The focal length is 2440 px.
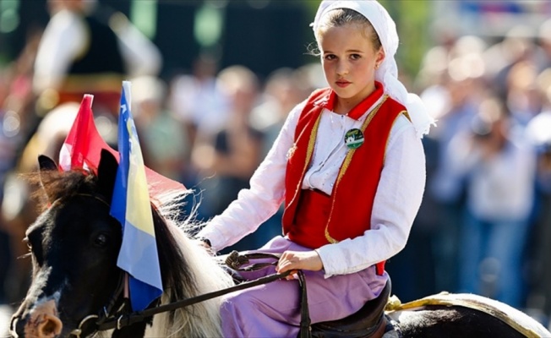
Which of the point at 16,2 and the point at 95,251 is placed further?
the point at 16,2

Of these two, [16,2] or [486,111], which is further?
[16,2]

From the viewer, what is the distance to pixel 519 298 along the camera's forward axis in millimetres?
25703

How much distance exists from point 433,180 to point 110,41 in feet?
12.3

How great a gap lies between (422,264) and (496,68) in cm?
429

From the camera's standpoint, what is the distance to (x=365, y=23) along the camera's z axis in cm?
1009

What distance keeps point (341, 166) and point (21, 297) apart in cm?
1240

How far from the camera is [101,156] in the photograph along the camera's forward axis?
9.61 metres

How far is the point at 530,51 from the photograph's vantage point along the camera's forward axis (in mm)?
29109

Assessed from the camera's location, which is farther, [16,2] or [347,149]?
[16,2]

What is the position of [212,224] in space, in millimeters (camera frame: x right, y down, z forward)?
(-281, 247, 10883)

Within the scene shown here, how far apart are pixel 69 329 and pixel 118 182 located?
0.70m

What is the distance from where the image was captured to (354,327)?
1018cm

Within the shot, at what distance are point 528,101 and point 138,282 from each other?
17648 millimetres

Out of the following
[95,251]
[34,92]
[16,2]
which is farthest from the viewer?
[16,2]

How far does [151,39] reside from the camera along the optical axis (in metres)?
33.7

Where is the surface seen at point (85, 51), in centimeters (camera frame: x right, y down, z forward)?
(-191, -119, 2452)

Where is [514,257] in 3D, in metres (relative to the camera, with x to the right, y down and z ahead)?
(2.52, 0.93, 25.77)

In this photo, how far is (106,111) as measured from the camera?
23.0 m

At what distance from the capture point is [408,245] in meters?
25.3

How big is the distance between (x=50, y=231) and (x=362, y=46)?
1.64 meters

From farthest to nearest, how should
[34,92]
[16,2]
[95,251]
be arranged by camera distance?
[16,2] → [34,92] → [95,251]

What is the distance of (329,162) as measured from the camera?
10.4 m
